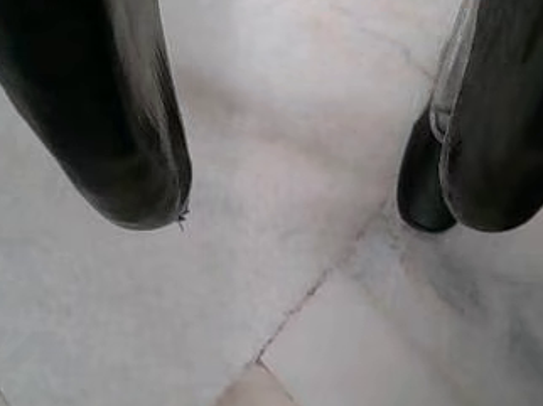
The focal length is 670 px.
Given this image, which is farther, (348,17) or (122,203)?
(348,17)

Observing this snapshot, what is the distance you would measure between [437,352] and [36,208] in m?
0.38

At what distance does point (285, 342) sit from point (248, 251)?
0.09 m

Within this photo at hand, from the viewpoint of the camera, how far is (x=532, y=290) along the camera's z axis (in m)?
0.55

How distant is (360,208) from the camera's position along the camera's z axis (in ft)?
1.90

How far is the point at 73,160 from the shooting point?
0.08 metres

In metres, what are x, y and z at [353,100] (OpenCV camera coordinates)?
(0.071, -0.089, 0.592)

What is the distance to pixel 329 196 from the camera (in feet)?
1.92

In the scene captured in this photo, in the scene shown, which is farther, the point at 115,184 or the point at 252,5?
the point at 252,5

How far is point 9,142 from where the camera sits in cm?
63.2

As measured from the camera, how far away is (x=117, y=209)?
0.291 feet

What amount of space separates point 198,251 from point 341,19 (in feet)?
0.79

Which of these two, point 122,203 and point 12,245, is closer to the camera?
point 122,203

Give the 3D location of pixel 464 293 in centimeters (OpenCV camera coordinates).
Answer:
(16.4, 7.8, 56.0)

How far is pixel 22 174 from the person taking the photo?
62.5 centimetres

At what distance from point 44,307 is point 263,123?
254 millimetres

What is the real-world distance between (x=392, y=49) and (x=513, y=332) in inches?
10.45

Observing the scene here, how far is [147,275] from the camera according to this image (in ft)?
1.95

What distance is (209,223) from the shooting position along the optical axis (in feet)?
1.95

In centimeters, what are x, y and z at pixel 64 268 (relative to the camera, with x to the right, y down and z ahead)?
(-18.5, 5.9, 60.4)

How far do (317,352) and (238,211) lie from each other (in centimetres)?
14.1
